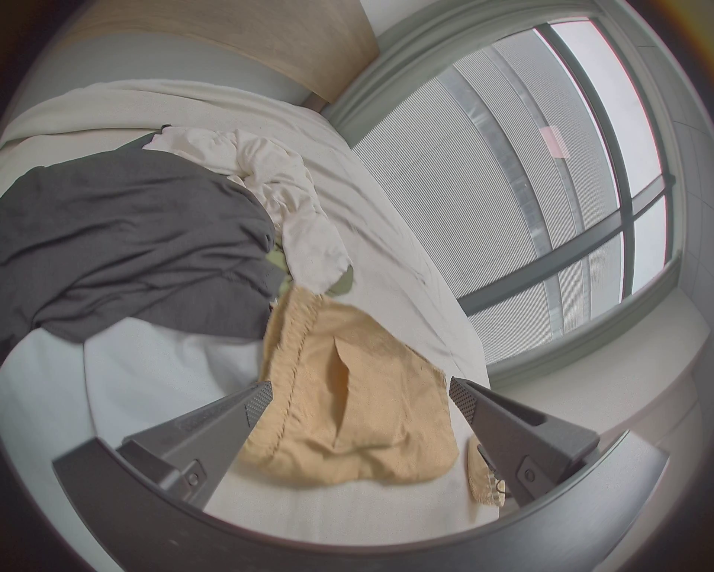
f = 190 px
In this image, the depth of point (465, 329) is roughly forty inches.
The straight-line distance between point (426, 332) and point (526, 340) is sixty inches.
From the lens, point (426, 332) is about twenty inches away.
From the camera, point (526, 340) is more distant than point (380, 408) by forty-two inches.
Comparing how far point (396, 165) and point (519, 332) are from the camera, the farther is point (519, 332).
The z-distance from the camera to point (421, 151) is thirty-six inches.
